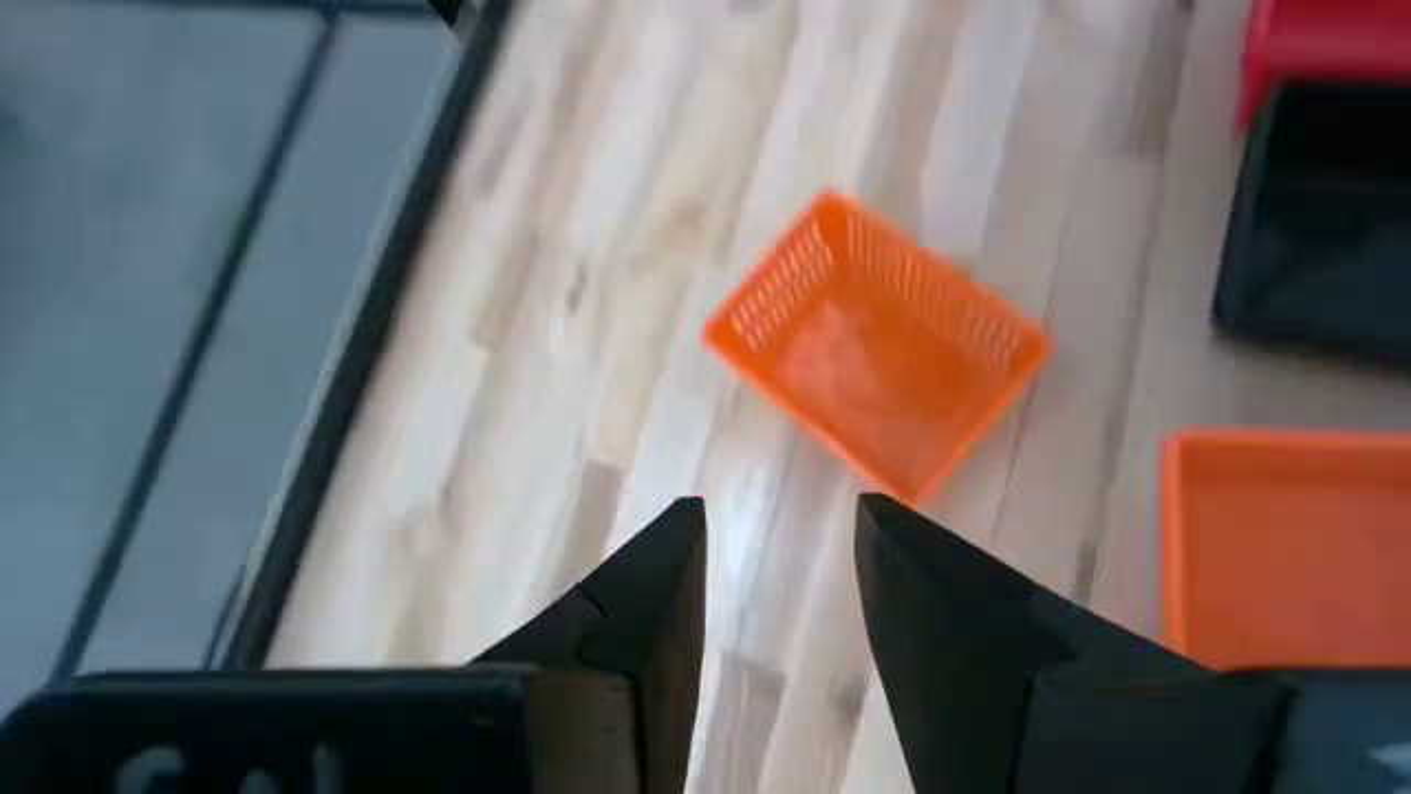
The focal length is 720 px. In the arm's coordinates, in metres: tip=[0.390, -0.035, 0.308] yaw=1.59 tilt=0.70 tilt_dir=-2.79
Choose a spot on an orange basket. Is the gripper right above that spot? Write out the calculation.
Orange basket: at (860, 329)
Spot straight below the gripper: (881, 603)
Error right in the image ≈ -0.001 m
Error up in the image ≈ 0.162 m
Image right, in the arm's axes = (cos(yaw), sin(yaw)) = (cos(1.59), sin(1.59)) = (-0.019, 1.000)
Image up, in the arm's axes = (-sin(yaw), cos(yaw)) = (-1.000, -0.019)
Move = error right · image right + error up · image up = -0.001 · (-0.019, 1.000) + 0.162 · (-1.000, -0.019) = (-0.162, -0.004) m
Target = tip + move = (0.390, -0.035) + (-0.162, -0.004) = (0.228, -0.039) m
Distance to move = √((-0.162)² + (-0.004)²) = 0.162 m
Lined up (within 0.02 m)? 0.162 ≥ 0.02, so no
